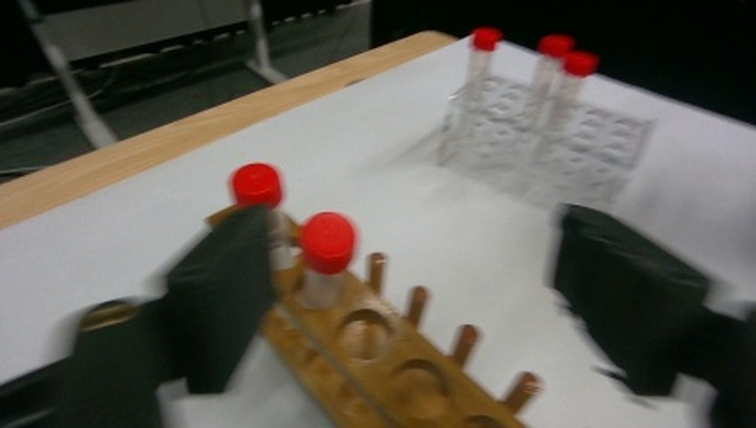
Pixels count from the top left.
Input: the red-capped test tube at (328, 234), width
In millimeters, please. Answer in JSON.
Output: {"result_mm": 16}
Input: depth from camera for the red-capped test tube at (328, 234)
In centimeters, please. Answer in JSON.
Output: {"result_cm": 13.7}
